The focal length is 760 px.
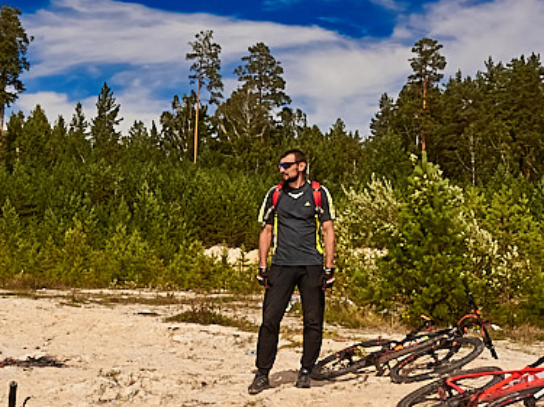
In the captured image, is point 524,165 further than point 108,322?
Yes

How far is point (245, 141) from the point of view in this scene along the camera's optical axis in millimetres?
65585

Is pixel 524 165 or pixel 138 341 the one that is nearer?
pixel 138 341

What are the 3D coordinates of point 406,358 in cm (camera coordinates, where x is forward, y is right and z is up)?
(826, 140, -165)

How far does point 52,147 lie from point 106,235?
25.4 meters

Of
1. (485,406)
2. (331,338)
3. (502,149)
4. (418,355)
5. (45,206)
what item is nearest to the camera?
(485,406)

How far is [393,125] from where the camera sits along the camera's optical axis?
273ft

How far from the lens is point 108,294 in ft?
67.0

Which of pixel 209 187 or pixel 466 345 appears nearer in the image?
pixel 466 345

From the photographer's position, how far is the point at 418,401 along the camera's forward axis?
6.99 m

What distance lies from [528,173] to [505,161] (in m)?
5.19

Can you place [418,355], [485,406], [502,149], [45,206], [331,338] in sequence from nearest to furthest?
[485,406], [418,355], [331,338], [45,206], [502,149]

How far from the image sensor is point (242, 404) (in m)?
7.72

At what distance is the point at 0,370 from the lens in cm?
977

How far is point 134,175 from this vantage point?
41212 mm

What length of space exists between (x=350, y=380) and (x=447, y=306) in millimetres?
5506

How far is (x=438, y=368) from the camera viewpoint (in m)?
8.37

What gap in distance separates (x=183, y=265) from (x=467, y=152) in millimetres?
54989

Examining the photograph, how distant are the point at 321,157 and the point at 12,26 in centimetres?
2741

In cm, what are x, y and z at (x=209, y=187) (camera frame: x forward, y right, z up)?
(3868, -322, 79)

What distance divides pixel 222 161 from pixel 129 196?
24.0 metres

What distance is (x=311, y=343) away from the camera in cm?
803

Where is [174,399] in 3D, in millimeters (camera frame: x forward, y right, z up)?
(8367, -1091, -2211)
